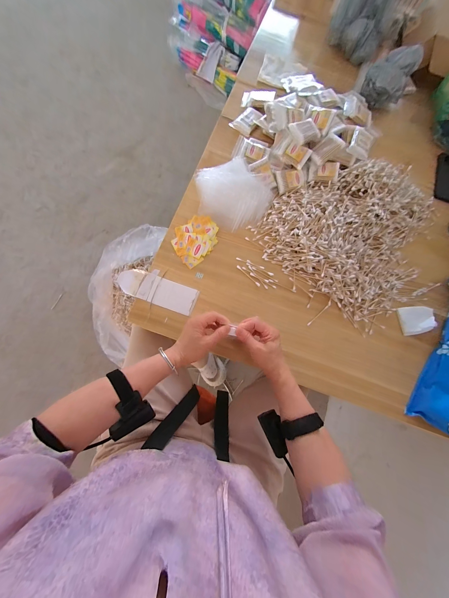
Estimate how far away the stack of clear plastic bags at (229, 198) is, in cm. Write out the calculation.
Edge pixels: (199, 210), (270, 185)
Real size: about 19.3 cm
Size in the image = sqrt((270 - 199)^2 + (210 - 185)^2) = 75 px
Focal length: about 210 px
Distance from the camera = focal length * real size / size in the image = 210 * 19.3 / 75 = 54.0 cm
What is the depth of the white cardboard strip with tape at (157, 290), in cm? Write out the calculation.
Edge pixels: (119, 273), (196, 302)
Real size: about 19.4 cm
Size in the image = sqrt((196 - 119)^2 + (302 - 273)^2) = 82 px
Distance from the camera = focal length * real size / size in the image = 210 * 19.4 / 82 = 49.7 cm
